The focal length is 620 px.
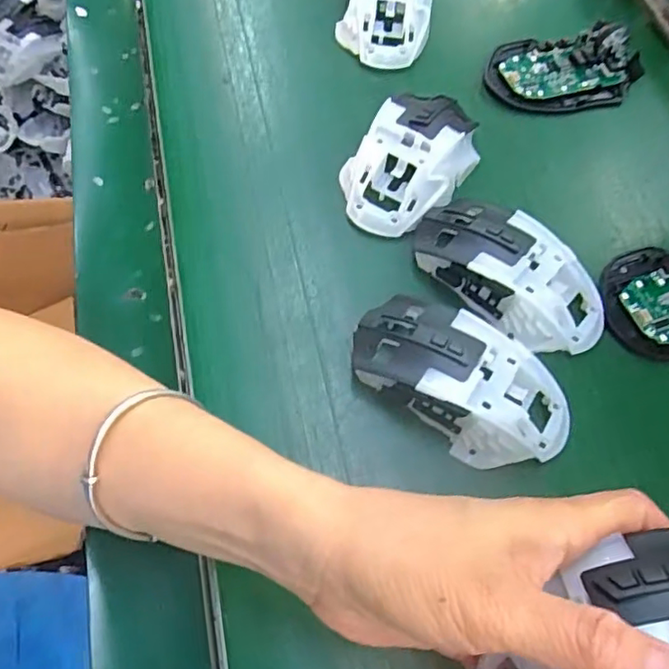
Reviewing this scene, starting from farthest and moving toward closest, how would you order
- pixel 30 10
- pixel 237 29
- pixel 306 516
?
pixel 30 10 → pixel 237 29 → pixel 306 516

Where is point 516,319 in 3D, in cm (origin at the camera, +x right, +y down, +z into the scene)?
(9.8, -0.8, 33.2)

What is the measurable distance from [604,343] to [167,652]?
0.27m

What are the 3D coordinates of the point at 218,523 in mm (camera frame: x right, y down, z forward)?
(-42, 68, 222)

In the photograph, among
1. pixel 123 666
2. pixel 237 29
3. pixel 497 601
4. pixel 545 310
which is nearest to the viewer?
pixel 497 601

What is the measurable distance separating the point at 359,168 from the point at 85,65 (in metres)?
0.22

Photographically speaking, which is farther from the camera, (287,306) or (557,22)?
(557,22)

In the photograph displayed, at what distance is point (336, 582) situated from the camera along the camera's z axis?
0.651 ft

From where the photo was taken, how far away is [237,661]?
0.889 ft

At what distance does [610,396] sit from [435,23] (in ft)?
1.04

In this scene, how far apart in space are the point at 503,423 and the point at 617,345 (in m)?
0.10

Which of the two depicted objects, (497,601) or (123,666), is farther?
(123,666)

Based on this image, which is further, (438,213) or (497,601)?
(438,213)

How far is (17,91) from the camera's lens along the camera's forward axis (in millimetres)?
812

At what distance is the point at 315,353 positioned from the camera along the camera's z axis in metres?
0.34

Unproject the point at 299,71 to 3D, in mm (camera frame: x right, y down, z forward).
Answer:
(-25, -188, 440)

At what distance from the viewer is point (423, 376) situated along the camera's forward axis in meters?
0.30

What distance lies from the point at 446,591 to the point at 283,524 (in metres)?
0.06

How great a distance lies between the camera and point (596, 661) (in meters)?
0.16

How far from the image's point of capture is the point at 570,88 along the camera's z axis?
436mm

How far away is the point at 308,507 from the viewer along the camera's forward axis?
0.21m

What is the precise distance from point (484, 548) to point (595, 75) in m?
0.38

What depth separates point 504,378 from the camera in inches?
11.91
